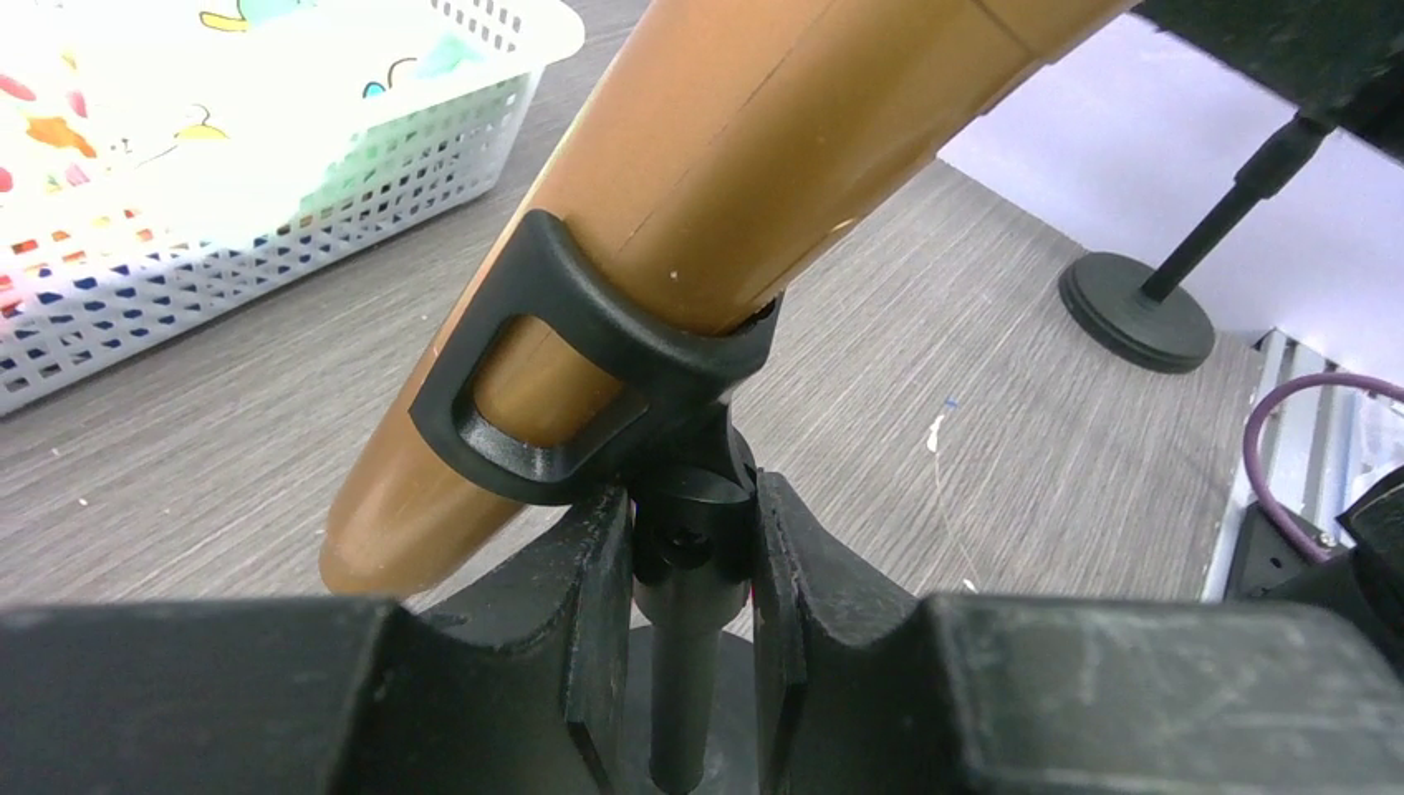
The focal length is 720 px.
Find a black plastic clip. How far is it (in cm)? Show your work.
Pixel: (679, 368)
Endpoints: (470, 307), (684, 423)
Size in the image = sqrt((684 - 470)^2 + (423 - 307)^2) = 243 px
True size: about 3.1 cm
Distance from the camera = focal length * true size / size in the image = 720 * 3.1 / 243 = 9.2 cm
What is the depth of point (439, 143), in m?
0.341
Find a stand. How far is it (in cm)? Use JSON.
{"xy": [1128, 302], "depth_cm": 49.3}
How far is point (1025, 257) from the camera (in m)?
0.531
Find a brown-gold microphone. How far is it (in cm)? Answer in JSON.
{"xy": [772, 108], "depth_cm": 6.8}
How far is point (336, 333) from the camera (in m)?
0.336
